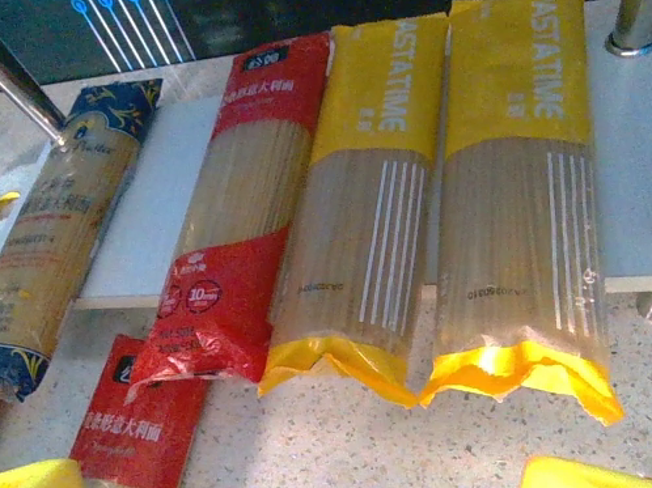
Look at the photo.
Question: A curtain drawn across the picture starting from the left side would cover which first, the long red spaghetti pack at (x=210, y=331) or the long yellow pack at (x=344, y=308)?
Answer: the long red spaghetti pack

Question: After a top-bottom mirror of this image, would the long red spaghetti pack at (x=210, y=331) sit in the left or right half?
Answer: left

